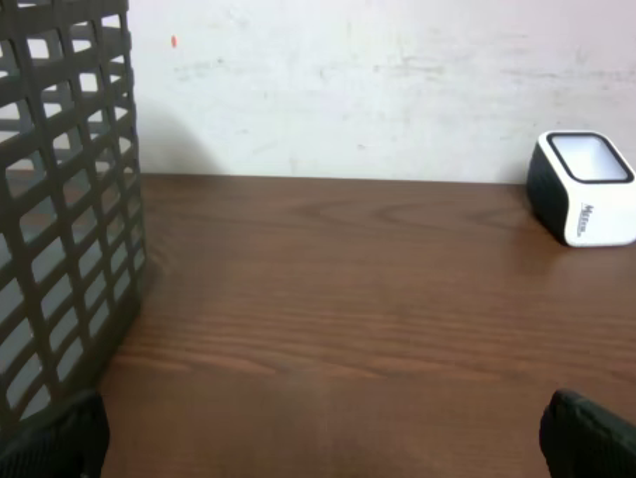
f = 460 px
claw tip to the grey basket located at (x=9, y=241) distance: 166 millimetres
